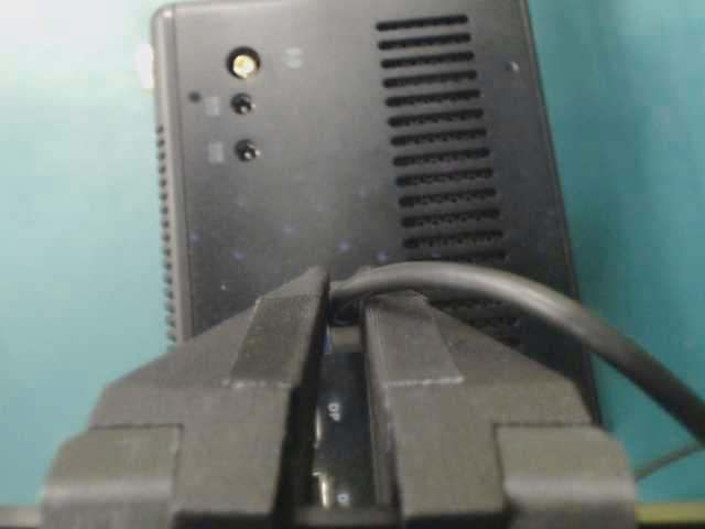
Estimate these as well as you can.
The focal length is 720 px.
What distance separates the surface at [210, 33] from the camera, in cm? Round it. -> 21 cm
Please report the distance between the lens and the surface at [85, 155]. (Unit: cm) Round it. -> 40 cm
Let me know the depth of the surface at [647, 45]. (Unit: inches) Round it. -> 17 in
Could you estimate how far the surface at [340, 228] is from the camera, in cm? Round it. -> 20 cm
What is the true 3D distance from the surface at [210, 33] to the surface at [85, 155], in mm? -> 216 mm
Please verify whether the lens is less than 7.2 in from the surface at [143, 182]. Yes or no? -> no
